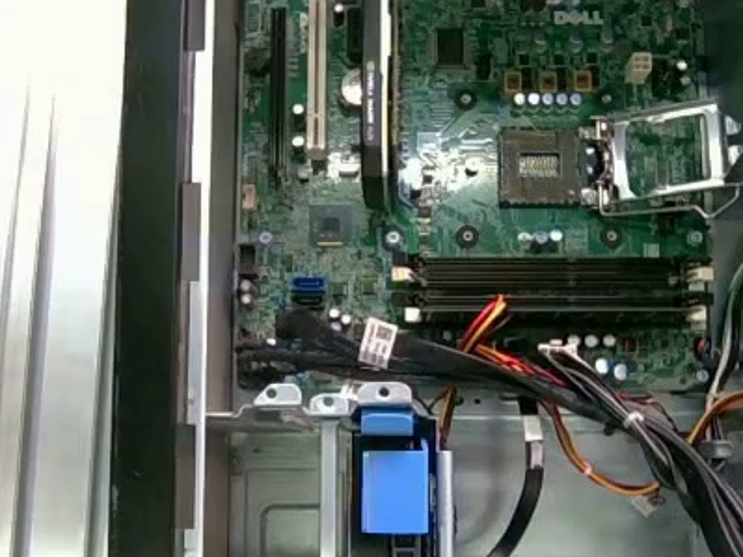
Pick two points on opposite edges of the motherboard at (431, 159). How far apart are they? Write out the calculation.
Actual size ~ 24.1 cm
Edges: (241, 155), (703, 167)
Size in pixels = sqrt((703 - 241)**2 + (167 - 155)**2) = 462 px
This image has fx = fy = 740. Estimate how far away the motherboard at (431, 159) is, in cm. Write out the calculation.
Distance = focal length * actual size / size in pixels = 740 * 24.1 / 462 = 38.6 cm
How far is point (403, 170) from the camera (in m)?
0.387
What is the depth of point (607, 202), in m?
0.379
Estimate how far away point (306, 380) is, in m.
0.374
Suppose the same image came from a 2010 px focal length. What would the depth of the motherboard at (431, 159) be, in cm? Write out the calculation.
Distance = focal length * actual size / size in pixels = 2010 * 24.1 / 462 = 104.9 cm
